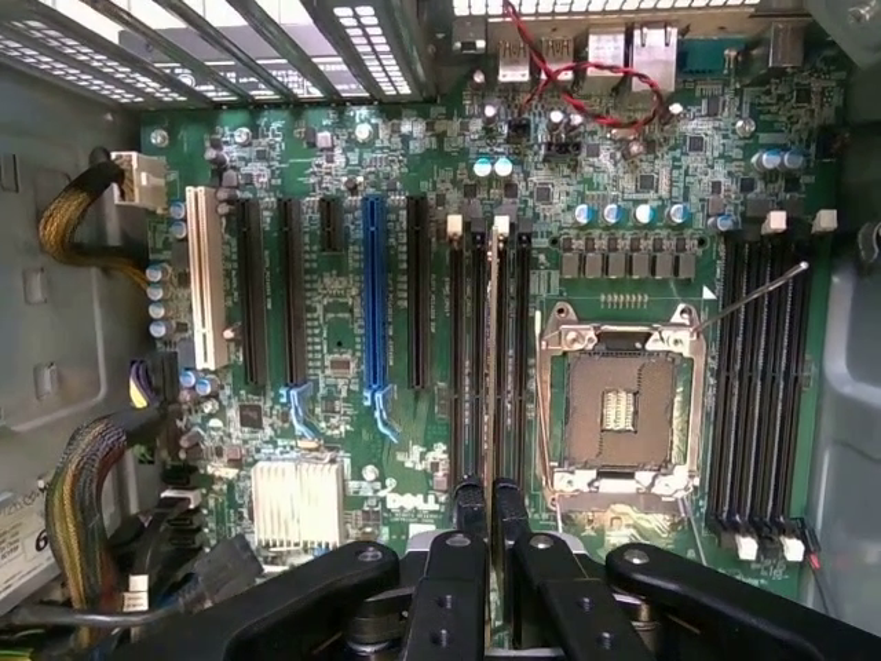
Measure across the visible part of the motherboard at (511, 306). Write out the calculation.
True size ≈ 31.5 cm
Edge pixels: (149, 288), (823, 322)
Size in the image = √((823 - 149)² + (322 - 288)²) = 675 px
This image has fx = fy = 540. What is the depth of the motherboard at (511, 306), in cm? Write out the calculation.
Depth = focal length × true size / size in the image = 540 × 31.5 / 675 = 25.2 cm
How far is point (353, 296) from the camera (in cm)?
26.3
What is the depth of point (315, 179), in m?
0.26
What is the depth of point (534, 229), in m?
0.25
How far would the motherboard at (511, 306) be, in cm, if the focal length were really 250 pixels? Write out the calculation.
Depth = focal length × true size / size in the image = 250 × 31.5 / 675 = 11.7 cm
